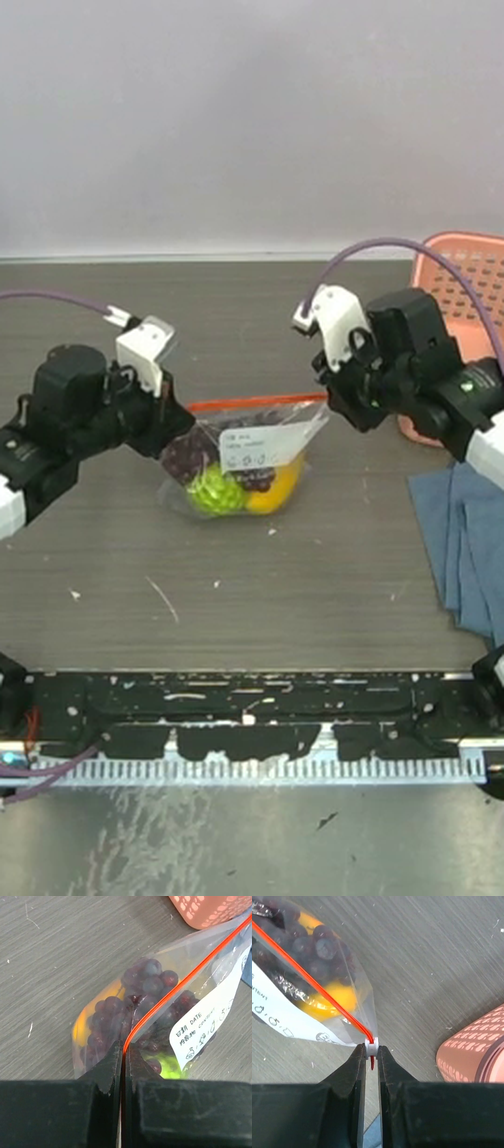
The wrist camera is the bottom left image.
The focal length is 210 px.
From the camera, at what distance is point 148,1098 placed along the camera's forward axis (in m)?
0.035

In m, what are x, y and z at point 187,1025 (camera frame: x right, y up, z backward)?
(0.051, -0.003, -0.173)

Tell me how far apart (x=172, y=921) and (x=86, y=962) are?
0.642 ft

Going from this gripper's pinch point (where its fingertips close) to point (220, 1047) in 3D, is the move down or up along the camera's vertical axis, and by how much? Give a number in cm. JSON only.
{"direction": "down", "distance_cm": 2.9}

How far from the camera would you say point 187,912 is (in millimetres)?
388

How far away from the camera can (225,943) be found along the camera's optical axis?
183 mm

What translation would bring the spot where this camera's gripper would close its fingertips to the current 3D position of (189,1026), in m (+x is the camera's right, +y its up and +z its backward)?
(0.057, 0.014, -0.025)

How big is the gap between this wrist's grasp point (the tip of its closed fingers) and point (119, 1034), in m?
0.027

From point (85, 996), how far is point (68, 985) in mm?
34

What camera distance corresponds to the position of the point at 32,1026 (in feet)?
1.047

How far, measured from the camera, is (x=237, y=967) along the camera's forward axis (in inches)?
7.62

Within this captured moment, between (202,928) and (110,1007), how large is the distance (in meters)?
0.316

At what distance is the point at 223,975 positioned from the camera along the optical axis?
191 millimetres

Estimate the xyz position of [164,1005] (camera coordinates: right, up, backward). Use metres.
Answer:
(0.031, 0.014, -0.169)

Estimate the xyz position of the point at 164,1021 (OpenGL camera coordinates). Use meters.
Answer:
(0.034, 0.000, -0.180)

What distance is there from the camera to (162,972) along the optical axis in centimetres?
21.3

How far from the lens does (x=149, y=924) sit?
401mm

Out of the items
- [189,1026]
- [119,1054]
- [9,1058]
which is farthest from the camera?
[9,1058]

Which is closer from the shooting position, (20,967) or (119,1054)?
(119,1054)

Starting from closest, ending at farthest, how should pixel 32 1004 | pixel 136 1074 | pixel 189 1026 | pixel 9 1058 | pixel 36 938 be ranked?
pixel 136 1074 < pixel 189 1026 < pixel 9 1058 < pixel 32 1004 < pixel 36 938

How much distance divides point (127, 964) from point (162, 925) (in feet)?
0.386

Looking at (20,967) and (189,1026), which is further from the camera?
(20,967)

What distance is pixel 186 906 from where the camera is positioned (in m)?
0.380

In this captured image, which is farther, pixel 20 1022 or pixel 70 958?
pixel 70 958

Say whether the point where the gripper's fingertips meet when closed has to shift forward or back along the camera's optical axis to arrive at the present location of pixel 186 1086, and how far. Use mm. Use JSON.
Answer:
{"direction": "back", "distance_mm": 115}

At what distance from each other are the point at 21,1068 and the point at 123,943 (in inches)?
10.72

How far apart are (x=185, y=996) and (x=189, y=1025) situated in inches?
1.17
